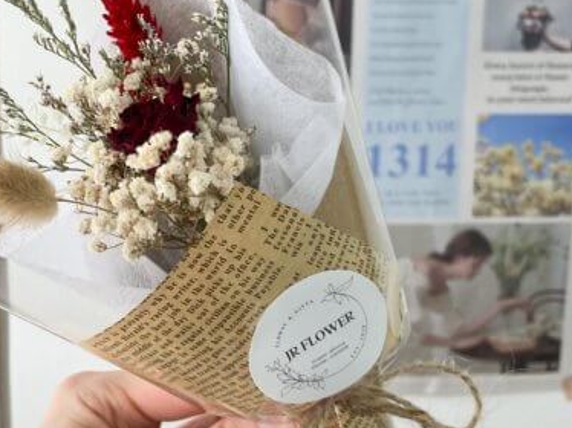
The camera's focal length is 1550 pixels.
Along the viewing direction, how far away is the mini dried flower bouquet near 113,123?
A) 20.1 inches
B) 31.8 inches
A
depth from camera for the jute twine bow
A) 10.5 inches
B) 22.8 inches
B
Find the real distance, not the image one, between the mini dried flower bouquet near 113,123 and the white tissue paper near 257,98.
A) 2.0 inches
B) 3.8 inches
A
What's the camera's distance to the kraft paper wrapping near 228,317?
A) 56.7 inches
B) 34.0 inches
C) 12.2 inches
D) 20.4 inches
D
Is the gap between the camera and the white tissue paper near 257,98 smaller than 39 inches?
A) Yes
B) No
A
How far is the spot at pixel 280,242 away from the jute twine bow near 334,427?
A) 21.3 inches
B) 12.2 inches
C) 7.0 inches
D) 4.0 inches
D
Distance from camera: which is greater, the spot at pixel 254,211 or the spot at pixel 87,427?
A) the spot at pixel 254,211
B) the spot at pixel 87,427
B
